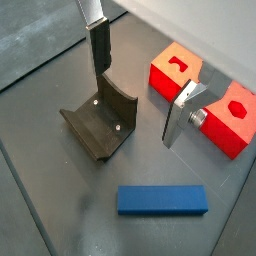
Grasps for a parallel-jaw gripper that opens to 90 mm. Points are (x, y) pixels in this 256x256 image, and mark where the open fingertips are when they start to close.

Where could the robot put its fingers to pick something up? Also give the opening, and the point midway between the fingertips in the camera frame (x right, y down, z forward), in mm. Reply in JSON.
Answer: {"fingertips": [[158, 182], [162, 223]], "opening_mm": 53, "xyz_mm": [62, 97, 272]}

